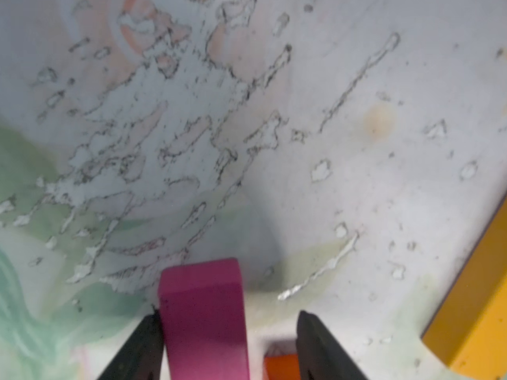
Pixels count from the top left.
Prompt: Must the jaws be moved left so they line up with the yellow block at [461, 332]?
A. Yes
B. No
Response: B

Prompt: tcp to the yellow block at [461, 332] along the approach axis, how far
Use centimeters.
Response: 0.5 centimeters.

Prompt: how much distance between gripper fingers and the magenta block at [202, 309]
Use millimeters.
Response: 13 millimeters.

